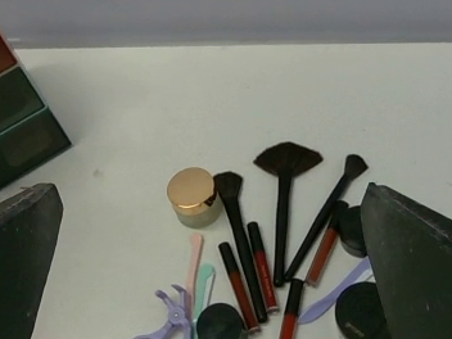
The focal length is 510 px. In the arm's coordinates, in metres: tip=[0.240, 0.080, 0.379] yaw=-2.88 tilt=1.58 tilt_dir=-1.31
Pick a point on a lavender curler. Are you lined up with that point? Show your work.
Lavender curler: pixel (176, 313)
Where the gripper would land if lowered vertically: below the image
Error right in the image ≈ -0.120 m
Error up in the image ≈ 0.117 m
Image right, in the arm's axes = (cos(yaw), sin(yaw)) = (cos(-2.88), sin(-2.88)) = (-0.966, -0.259)
Image up, in the arm's axes = (-sin(yaw), cos(yaw)) = (0.259, -0.966)
Move = error right × image right + error up × image up = -0.120 × (-0.966, -0.259) + 0.117 × (0.259, -0.966) = (0.146, -0.082) m
Goal = tip + move = (0.240, 0.080) + (0.146, -0.082) = (0.386, -0.002) m
Distance to move = √(0.146² + (-0.082)²) = 0.167 m
Lined up (within 0.02 m)? 0.167 ≥ 0.02, so no
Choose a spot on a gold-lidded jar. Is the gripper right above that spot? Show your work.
Gold-lidded jar: pixel (193, 193)
Where the gripper would land if lowered vertically: below the image
Error right in the image ≈ -0.095 m
Error up in the image ≈ 0.238 m
Image right, in the arm's axes = (cos(yaw), sin(yaw)) = (cos(-2.88), sin(-2.88)) = (-0.966, -0.259)
Image up, in the arm's axes = (-sin(yaw), cos(yaw)) = (0.259, -0.966)
Move = error right × image right + error up × image up = -0.095 × (-0.966, -0.259) + 0.238 × (0.259, -0.966) = (0.153, -0.205) m
Goal = tip + move = (0.240, 0.080) + (0.153, -0.205) = (0.393, -0.125) m
Distance to move = √(0.153² + (-0.205)²) = 0.256 m
Lined up (within 0.02 m)? 0.256 ≥ 0.02, so no
